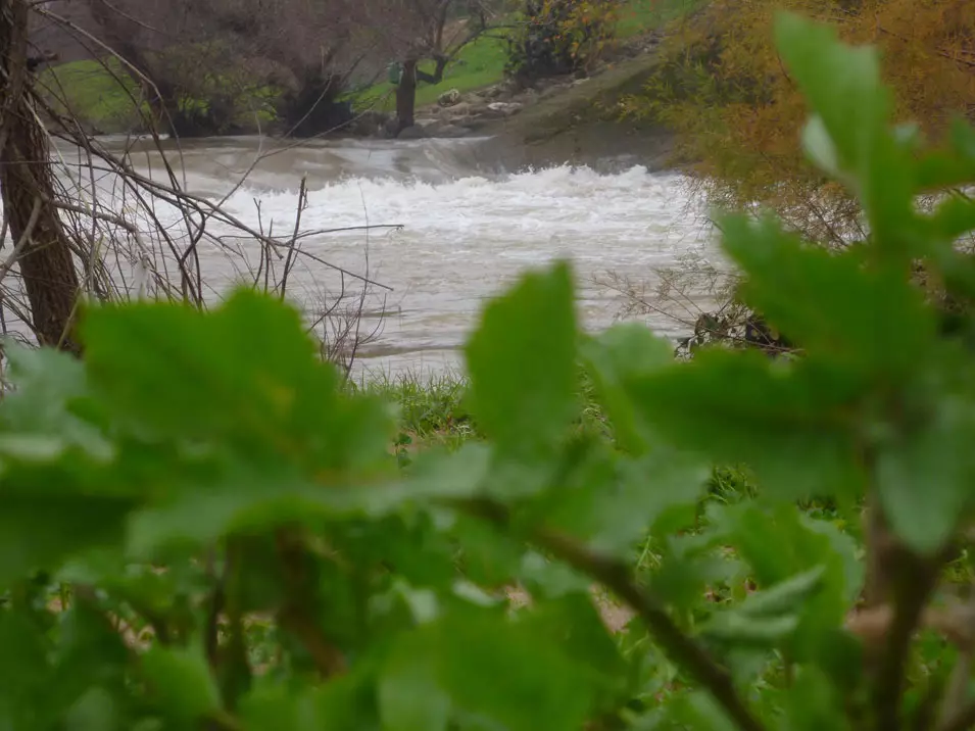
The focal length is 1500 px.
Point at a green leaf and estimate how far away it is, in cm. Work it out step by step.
Position in the image: (231, 382)
Opposite edges: (81, 330), (390, 434)
Size in pixels = sqrt((390 - 81)^2 + (434 - 330)^2) = 326 px
Physical size ≈ 7.0 cm
Distance from the camera = focal length * physical size / size in pixels = 1500 * 7.0 / 326 = 32.2 cm
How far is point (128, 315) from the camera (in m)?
0.32
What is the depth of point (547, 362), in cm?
32.3
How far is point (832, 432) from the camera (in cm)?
32.3
